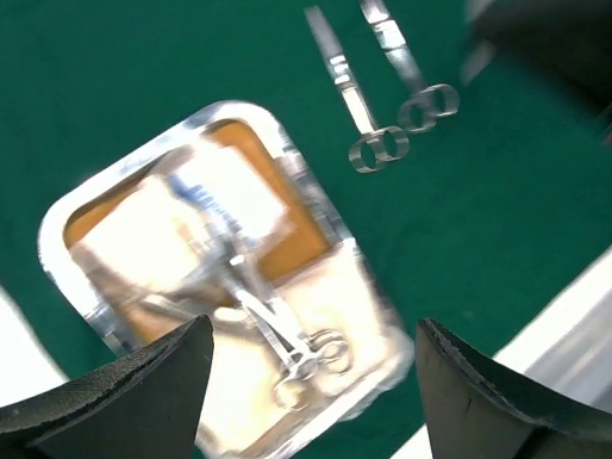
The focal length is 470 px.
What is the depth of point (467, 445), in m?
0.094
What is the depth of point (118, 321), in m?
0.331
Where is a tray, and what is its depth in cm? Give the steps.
Location: (232, 109)
Opposite edges: (132, 151), (321, 435)
Apparent size = sqrt((321 - 132)^2 + (435 - 151)^2) = 341 px
True size ≈ 26.1 cm
Distance from the camera = focal length * true size / apparent size = 470 * 26.1 / 341 = 36.0 cm
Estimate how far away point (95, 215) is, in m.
0.327
